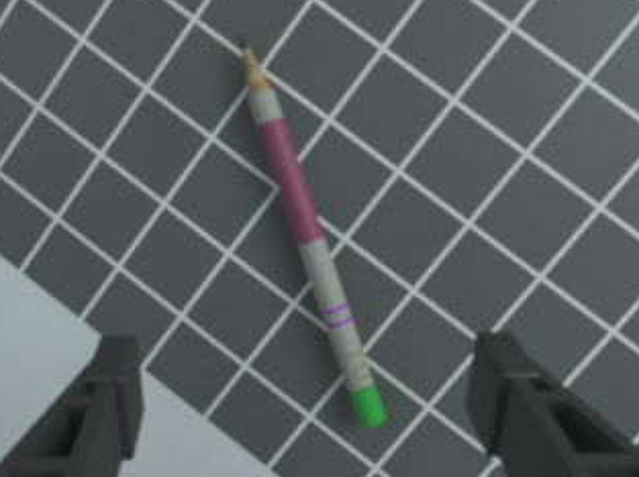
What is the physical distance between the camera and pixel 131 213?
0.204 m

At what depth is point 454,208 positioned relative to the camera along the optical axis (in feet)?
0.657

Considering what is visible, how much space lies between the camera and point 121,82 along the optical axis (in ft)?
0.653

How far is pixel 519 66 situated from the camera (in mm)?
194

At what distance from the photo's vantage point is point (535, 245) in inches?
7.90

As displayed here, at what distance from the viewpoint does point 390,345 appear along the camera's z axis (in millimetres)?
206

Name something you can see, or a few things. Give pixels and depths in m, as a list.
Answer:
- pen [313,243]: 0.195 m

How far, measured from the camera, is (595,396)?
20.6cm
